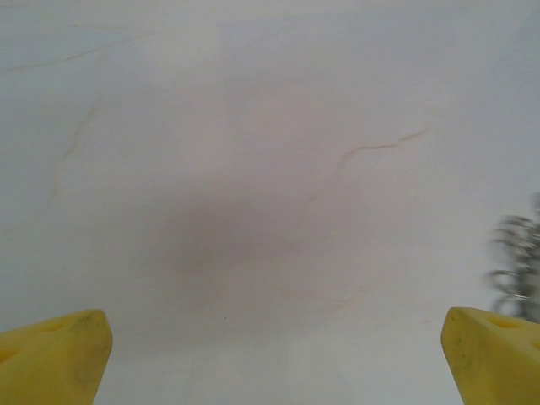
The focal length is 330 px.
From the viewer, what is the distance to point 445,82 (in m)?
0.29

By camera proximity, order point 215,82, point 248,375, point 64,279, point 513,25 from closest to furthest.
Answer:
point 248,375 → point 64,279 → point 215,82 → point 513,25

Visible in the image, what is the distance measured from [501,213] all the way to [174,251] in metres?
0.23

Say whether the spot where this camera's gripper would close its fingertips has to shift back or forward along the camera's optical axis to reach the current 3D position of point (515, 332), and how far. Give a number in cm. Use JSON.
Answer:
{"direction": "back", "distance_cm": 2.0}

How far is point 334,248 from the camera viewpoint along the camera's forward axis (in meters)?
0.23

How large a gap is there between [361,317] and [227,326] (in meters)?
0.08

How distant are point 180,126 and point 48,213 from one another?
0.372 feet

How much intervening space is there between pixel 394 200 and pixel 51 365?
22.3 centimetres

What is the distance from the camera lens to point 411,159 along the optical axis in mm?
258

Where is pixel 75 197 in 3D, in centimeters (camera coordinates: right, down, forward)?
(-14.0, -0.3, 23.7)

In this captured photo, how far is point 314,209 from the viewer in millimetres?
238

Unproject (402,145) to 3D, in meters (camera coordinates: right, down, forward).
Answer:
(0.105, -0.045, 0.263)

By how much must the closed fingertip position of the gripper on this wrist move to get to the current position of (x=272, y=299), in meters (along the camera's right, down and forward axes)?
(-0.001, 0.027, 0.117)

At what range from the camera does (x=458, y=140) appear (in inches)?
10.50

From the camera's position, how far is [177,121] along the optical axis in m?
0.27

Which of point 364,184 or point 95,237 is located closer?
point 95,237

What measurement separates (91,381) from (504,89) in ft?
1.18

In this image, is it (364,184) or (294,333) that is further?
(364,184)

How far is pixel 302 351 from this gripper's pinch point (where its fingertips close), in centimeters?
11.9

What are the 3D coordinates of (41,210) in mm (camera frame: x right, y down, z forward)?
(-162, 6, 232)

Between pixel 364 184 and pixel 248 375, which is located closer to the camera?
pixel 248 375

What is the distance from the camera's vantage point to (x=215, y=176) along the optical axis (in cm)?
24.7

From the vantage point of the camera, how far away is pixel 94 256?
0.719 feet

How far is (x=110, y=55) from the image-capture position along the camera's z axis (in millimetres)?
296

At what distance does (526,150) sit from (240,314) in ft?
0.84

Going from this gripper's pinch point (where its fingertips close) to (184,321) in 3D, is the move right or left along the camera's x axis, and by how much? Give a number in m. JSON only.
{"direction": "left", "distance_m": 0.055}

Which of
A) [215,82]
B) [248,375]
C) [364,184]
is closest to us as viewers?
[248,375]
